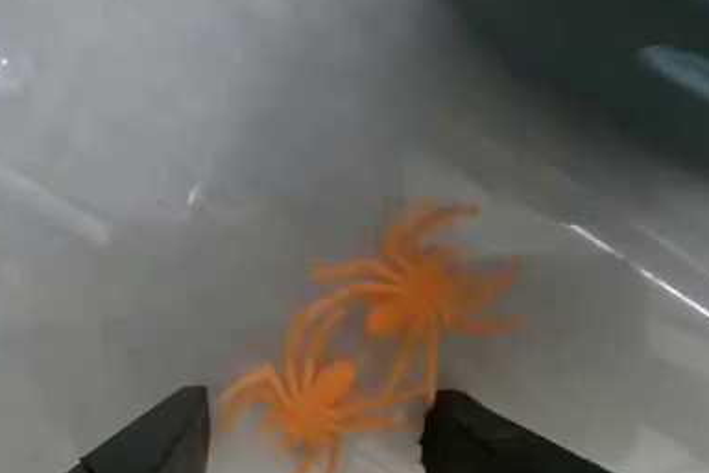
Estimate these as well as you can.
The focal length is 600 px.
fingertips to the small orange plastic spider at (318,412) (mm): 3
